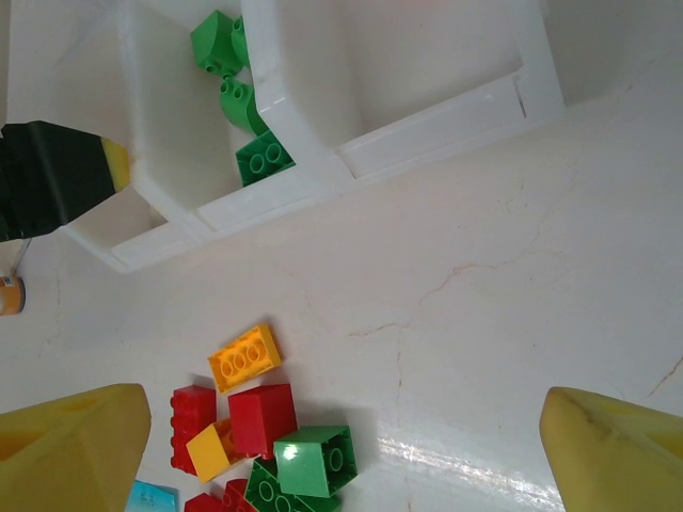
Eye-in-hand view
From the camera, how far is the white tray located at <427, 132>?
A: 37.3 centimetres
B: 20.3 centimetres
B

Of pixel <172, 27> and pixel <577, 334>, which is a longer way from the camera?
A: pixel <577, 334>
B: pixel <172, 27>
B

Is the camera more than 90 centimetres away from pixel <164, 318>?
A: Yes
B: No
B

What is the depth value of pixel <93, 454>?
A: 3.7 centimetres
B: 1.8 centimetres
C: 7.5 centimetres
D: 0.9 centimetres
C

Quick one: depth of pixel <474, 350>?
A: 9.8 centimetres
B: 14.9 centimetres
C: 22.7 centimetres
C

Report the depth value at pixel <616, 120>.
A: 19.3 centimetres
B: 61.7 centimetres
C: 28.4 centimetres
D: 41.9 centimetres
A

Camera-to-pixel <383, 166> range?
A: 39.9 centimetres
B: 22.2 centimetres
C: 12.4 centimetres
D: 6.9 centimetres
B

